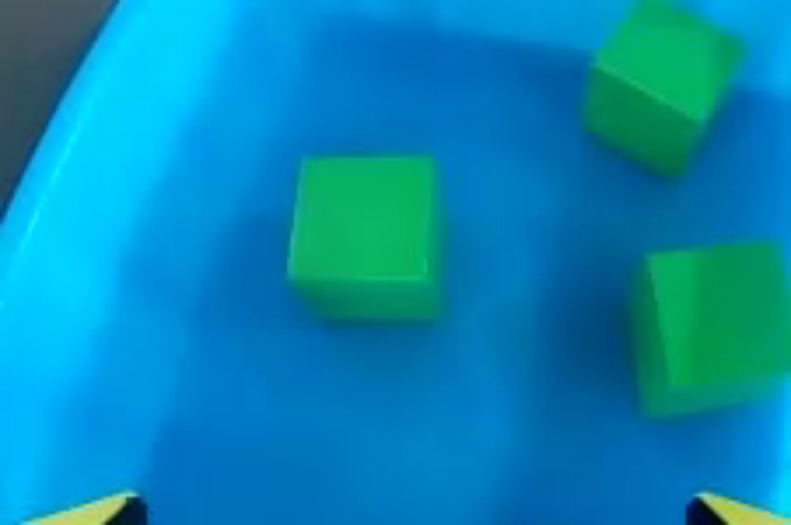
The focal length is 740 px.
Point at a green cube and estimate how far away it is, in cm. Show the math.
Position in the image: (369, 222)
Endpoints: (292, 239), (439, 239)
Apparent size = 439 - 292 = 147 px
Actual size ≈ 3.1 cm
Depth = focal length × actual size / apparent size = 740 × 3.1 / 147 = 15.6 cm
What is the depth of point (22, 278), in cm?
12.5
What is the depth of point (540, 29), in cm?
19.7
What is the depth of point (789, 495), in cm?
15.1
